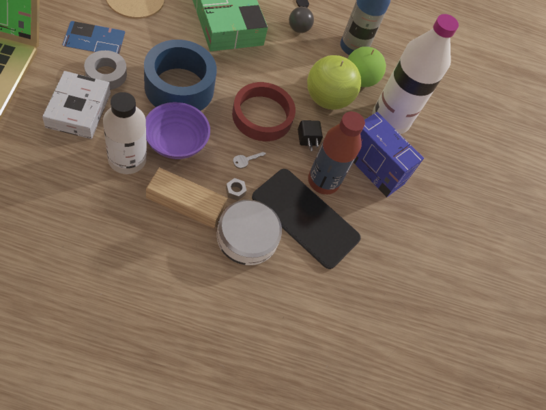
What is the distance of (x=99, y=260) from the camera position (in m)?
0.742

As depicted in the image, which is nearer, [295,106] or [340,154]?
[340,154]

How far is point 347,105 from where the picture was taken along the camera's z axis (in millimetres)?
903

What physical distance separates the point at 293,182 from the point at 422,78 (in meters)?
0.232

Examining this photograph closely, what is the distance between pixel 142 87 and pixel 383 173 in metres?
0.386

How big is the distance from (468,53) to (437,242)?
15.82 inches

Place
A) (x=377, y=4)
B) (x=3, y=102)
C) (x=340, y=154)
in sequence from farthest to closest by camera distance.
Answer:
(x=377, y=4), (x=3, y=102), (x=340, y=154)

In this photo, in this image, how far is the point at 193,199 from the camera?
77.5cm

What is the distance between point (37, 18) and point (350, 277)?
58.6 cm

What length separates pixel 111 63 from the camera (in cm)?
88.2

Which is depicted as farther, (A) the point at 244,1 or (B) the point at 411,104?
(A) the point at 244,1

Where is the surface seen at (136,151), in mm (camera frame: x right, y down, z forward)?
(-181, -71, 767)

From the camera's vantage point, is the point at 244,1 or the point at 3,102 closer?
the point at 3,102

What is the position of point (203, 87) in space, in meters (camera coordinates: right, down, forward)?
(-0.101, -0.170, 0.843)

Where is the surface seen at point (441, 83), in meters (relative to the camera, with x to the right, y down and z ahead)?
(0.292, -0.211, 1.001)

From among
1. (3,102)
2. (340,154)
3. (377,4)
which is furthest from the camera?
(377,4)

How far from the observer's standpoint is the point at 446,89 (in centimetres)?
99.6

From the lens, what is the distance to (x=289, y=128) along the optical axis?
0.881 meters

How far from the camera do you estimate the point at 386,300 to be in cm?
78.7

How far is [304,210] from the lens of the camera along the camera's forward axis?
0.822 m

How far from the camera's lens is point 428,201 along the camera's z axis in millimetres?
877

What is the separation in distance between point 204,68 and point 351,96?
227mm

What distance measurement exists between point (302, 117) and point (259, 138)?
0.284 ft
